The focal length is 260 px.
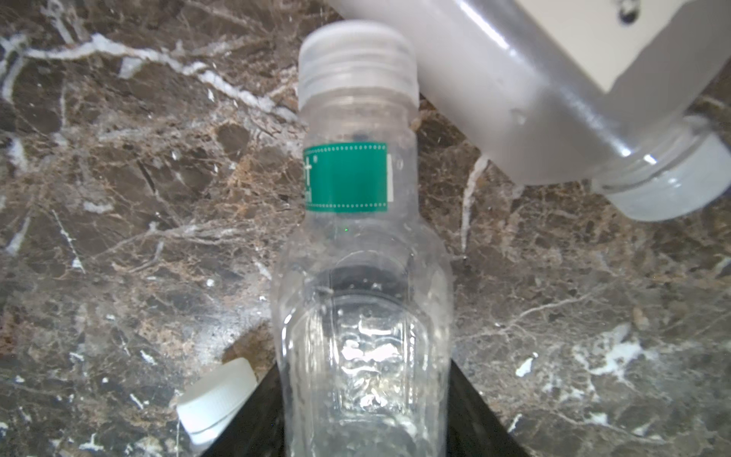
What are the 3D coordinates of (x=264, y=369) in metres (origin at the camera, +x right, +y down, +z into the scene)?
(-0.055, 0.073, 0.140)

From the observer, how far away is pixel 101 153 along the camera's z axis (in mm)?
129

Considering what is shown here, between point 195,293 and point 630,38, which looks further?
point 195,293

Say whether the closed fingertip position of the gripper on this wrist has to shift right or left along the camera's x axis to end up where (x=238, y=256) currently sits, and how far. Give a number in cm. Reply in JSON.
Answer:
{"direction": "left", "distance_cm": 6.5}

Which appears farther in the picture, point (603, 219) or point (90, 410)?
point (90, 410)

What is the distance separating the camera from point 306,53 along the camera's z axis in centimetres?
7.6

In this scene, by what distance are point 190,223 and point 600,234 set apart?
8.03 inches

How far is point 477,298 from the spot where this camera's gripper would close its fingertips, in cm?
7.0

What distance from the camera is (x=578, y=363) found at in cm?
13.2

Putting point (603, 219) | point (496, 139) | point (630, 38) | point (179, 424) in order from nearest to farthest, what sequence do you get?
point (630, 38) < point (496, 139) < point (603, 219) < point (179, 424)

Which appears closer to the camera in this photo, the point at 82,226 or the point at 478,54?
the point at 478,54

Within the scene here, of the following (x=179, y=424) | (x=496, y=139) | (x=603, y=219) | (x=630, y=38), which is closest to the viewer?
(x=630, y=38)

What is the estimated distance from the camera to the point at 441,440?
0.217ft

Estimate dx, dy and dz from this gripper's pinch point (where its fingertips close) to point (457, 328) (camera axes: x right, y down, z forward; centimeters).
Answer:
(4.9, -0.1, 3.8)

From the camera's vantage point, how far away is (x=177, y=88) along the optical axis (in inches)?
4.86

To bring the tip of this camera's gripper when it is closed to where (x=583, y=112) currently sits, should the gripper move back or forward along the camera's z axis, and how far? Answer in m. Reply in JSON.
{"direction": "back", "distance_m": 0.028}

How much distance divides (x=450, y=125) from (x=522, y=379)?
128 mm

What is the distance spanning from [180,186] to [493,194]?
0.510 feet

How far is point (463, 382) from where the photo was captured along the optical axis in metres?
0.079

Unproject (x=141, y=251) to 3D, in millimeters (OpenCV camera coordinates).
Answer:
(-118, 12, 134)

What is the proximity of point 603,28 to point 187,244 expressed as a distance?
17.4 cm

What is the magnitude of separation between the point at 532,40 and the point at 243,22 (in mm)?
121

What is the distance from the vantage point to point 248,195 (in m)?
0.128

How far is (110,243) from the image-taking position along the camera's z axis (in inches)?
5.29

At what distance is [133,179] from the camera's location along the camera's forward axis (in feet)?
0.426

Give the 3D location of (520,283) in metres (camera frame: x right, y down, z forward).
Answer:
(0.078, 0.027, 0.128)

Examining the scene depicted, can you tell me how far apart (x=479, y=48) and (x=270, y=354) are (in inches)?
6.06
